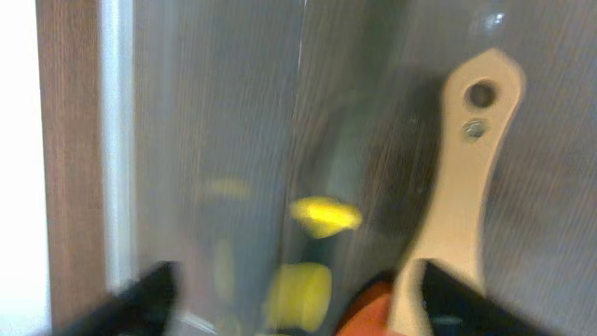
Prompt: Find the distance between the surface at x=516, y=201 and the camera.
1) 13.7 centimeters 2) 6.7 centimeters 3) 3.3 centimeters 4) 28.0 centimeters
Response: 1

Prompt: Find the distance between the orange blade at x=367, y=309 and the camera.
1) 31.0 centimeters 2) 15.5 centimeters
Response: 2

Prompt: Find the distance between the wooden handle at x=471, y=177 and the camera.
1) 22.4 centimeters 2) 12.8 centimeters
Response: 2

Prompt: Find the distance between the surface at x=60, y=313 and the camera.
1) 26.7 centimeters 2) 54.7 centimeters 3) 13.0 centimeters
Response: 1

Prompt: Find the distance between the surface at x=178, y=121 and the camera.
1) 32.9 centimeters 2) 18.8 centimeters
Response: 2

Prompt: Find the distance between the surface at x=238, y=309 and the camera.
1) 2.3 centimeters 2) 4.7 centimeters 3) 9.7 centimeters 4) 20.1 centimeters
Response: 4

